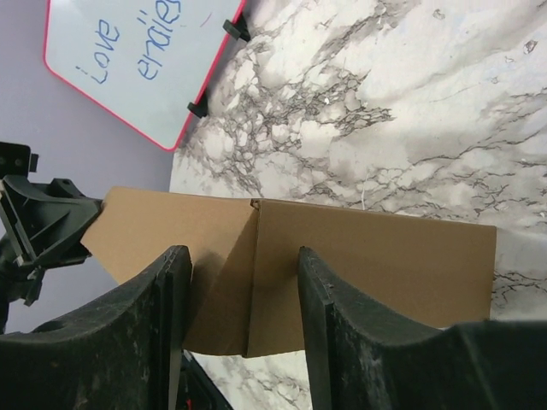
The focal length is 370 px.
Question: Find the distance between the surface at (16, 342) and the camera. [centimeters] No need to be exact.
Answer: 4 cm

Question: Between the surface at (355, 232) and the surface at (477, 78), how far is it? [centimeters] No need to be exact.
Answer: 17 cm

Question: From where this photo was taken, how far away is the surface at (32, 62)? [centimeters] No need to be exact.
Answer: 66 cm

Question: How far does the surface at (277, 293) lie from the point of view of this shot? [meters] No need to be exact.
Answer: 0.14 m

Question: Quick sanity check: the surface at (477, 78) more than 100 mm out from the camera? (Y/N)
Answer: Y

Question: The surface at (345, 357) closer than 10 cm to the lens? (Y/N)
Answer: Y

